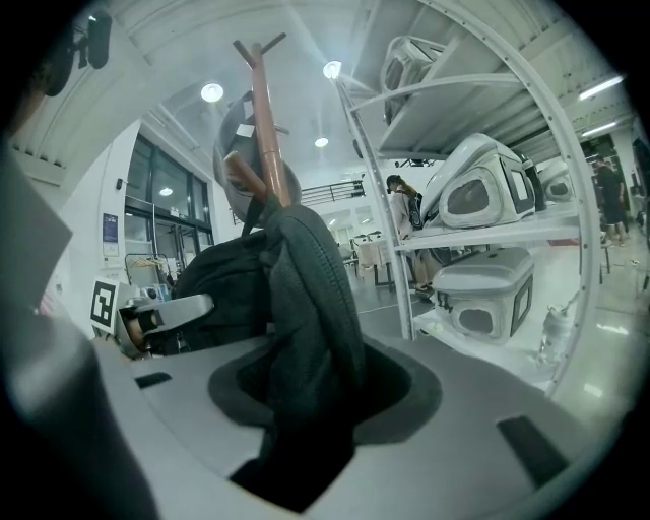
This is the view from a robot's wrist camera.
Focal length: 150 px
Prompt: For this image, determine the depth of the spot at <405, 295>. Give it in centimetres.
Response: 59.3 cm

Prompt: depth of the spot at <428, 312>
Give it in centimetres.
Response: 62.9 cm

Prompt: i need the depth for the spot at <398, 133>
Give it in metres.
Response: 0.457 m

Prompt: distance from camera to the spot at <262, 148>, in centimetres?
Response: 20.1 cm

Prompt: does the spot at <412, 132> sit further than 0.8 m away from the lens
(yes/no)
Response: no

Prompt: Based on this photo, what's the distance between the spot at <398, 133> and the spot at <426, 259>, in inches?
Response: 66.2 in

